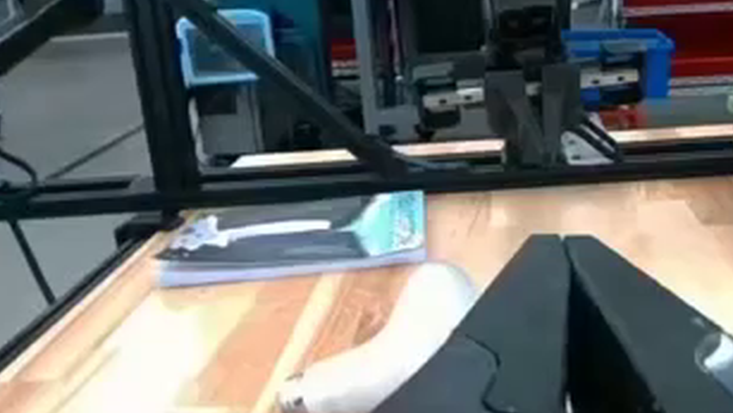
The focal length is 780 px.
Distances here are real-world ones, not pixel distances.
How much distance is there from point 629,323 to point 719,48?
3.164 meters

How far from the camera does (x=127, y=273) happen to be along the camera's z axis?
69.1 centimetres

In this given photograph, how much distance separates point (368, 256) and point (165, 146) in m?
0.252

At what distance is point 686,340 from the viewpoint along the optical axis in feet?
0.230

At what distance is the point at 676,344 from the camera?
0.227ft

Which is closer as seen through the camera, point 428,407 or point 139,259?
point 428,407

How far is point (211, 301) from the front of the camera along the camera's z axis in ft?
2.041

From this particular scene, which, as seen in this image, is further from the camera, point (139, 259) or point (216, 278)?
point (139, 259)

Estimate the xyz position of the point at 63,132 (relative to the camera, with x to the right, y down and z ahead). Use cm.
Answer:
(-126.1, -32.8, 346.7)

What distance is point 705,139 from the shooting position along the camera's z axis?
0.770m

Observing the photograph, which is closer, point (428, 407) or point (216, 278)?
point (428, 407)

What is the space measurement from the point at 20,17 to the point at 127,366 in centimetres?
49.6

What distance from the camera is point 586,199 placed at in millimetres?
715

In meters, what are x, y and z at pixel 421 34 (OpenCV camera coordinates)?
(0.185, -0.567, 2.490)

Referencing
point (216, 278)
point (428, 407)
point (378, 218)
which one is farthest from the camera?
point (378, 218)

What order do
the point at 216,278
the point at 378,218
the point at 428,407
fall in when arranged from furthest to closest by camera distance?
the point at 378,218, the point at 216,278, the point at 428,407

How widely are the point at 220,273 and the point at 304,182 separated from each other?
163 mm

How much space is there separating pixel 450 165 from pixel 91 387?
376mm

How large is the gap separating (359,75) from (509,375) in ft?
7.627

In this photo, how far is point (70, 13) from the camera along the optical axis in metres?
0.929

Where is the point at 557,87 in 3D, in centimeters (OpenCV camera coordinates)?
(15.5, -9.7, 60.2)

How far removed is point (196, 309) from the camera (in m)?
0.612

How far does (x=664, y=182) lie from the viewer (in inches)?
28.76
